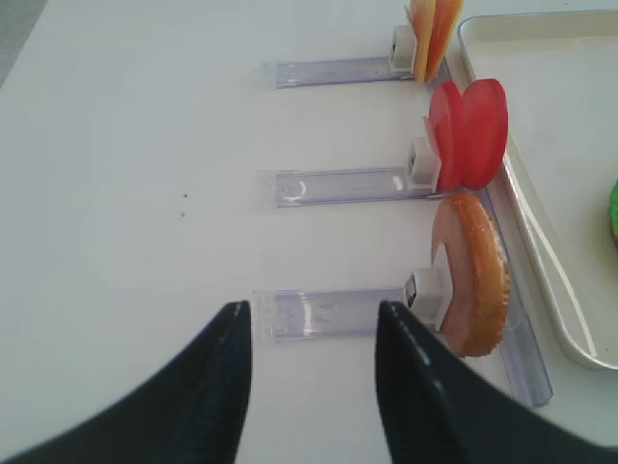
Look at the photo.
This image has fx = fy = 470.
Work out how the tool tip must move in its own frame to touch the red tomato slice seen at 486,113.
=> 5.0 inches right, 0.4 inches up and 9.3 inches forward.
